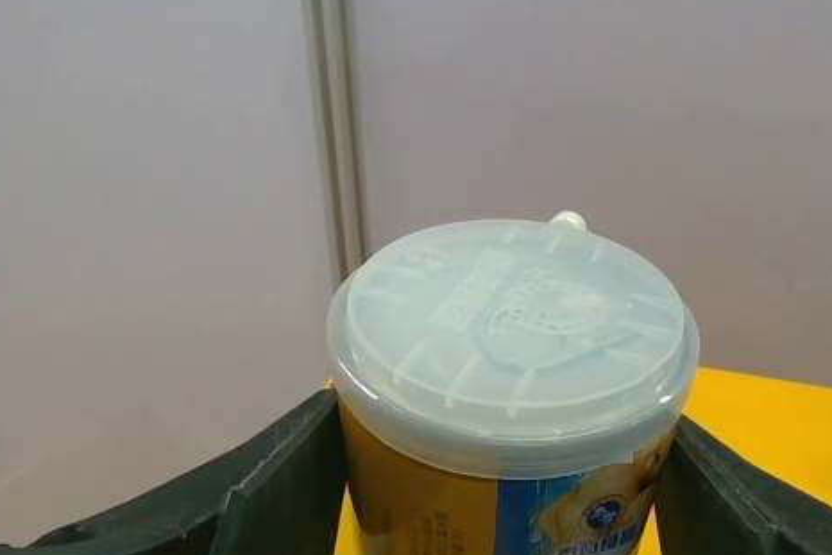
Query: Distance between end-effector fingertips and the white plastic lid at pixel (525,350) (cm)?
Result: Approx. 4 centimetres
